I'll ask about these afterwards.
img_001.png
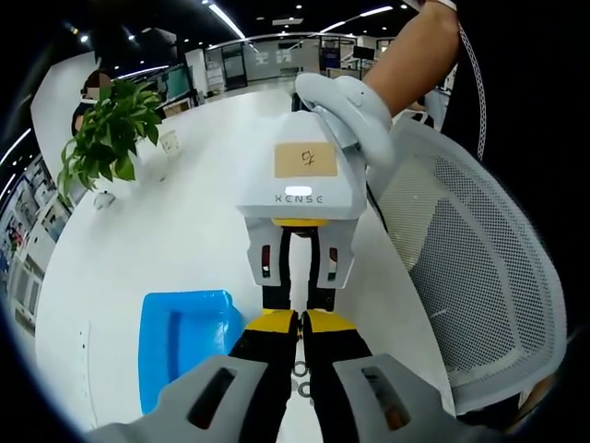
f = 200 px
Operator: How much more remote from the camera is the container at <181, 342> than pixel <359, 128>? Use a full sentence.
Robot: From the camera, the container at <181, 342> is more distant than pixel <359, 128> by 3.9 inches.
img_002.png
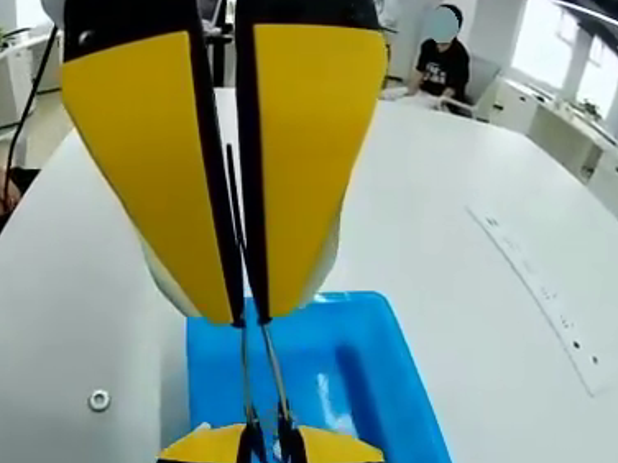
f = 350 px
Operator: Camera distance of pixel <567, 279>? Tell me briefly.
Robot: The z-distance from the camera to pixel <567, 279> is 14.3 inches.
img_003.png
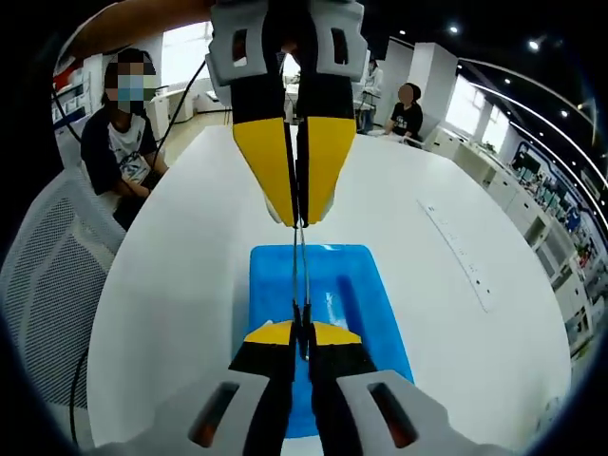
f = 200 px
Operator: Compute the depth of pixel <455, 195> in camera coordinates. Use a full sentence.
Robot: Relative to the camera, pixel <455, 195> sits at a depth of 19.3 inches.
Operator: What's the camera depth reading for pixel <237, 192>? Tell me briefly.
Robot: The image puts pixel <237, 192> at a depth of 13.1 inches.
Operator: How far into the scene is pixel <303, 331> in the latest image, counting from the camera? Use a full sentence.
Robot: The distance from the camera to pixel <303, 331> in the latest image comes out to 4.4 inches.
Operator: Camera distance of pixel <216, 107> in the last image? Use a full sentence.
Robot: The distance from the camera to pixel <216, 107> in the last image comes out to 135.6 inches.
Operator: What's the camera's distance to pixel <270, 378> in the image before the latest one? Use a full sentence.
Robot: Pixel <270, 378> in the image before the latest one appears at a camera distance of 8.2 inches.
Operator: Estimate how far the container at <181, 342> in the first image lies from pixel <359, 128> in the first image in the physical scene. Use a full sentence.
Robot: Pixel <359, 128> in the first image and the container at <181, 342> in the first image are 11.0 inches apart.
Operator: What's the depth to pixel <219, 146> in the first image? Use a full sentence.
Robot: The distance from the camera to pixel <219, 146> in the first image comes out to 21.4 inches.
